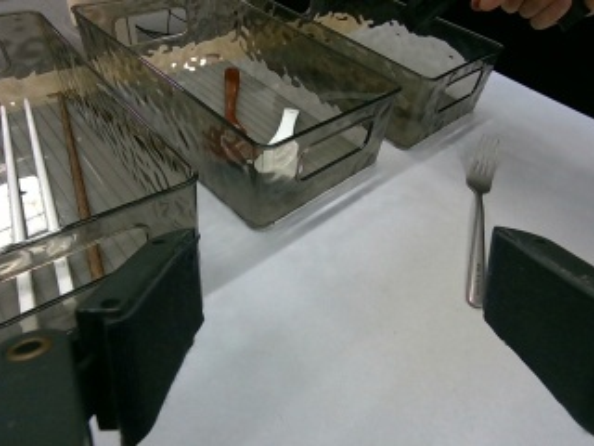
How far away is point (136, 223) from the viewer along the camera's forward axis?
0.21 m

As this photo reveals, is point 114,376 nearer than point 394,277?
Yes

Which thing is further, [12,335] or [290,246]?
[290,246]

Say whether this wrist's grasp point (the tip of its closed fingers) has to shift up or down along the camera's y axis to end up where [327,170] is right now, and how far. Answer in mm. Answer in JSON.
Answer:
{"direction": "up", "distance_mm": 49}

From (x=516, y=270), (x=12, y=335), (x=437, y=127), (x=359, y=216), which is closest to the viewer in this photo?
(x=516, y=270)

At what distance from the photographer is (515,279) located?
8.8 cm

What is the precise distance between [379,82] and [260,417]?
0.27 metres

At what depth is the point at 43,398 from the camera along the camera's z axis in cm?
5.0

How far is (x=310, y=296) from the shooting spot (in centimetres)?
26.6

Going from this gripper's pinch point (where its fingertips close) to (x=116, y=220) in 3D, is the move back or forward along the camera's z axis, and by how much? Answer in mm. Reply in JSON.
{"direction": "forward", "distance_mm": 85}

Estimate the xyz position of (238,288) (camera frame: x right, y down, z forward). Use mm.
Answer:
(-38, 43, 263)

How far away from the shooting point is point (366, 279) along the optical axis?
0.922ft

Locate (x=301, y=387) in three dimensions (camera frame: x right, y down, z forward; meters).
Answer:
(0.003, 0.091, 0.224)

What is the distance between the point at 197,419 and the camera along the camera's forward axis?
8.14 inches

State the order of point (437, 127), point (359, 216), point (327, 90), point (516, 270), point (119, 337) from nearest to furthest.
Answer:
point (119, 337)
point (516, 270)
point (359, 216)
point (327, 90)
point (437, 127)

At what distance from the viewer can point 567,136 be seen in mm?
462

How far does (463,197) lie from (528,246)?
0.29 meters

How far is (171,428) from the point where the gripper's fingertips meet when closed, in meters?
0.15

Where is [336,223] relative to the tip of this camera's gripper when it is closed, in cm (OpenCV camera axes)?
(1.8, -0.7, 20.2)

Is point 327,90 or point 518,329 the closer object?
point 518,329

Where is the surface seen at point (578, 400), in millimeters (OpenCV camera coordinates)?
(52, 33, 72)

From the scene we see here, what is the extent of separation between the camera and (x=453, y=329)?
260 mm

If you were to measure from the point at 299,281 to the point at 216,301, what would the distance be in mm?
57

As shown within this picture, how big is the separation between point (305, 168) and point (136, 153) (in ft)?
0.45

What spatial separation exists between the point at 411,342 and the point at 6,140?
0.34 meters

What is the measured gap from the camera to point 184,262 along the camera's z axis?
0.280ft

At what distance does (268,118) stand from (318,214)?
13.8 cm
